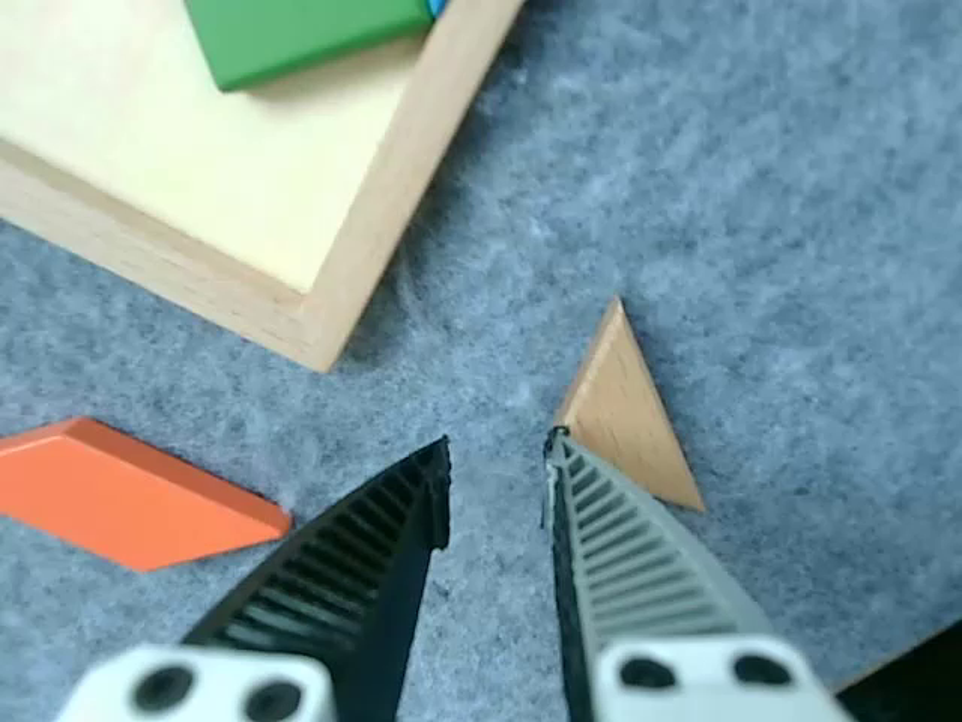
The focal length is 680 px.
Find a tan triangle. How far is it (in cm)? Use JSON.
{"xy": [624, 405], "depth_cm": 12.6}
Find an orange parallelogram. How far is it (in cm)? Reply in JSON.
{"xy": [130, 491], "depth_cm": 13.7}
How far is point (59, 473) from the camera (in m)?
0.14
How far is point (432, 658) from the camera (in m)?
0.16
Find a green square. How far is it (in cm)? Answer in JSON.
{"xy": [301, 32], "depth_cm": 10.3}
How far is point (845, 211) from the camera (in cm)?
11.9
